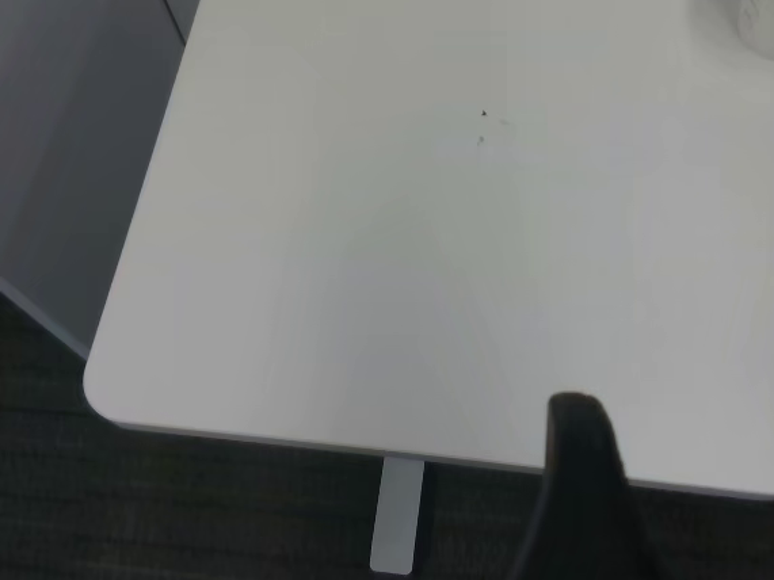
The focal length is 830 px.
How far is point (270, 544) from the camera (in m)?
1.295
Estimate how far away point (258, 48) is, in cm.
62.3
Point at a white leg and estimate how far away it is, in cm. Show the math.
Location: (393, 546)
Opposite edges: (376, 513), (417, 518)
Size in pixels = √((417 − 376)² + (518 − 513)²) = 41 px
Real size ≈ 6.3 cm
Distance = focal length × real size ÷ size in pixels = 830 × 6.3 ÷ 41 = 127.5 cm
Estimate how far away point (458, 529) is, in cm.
129.2
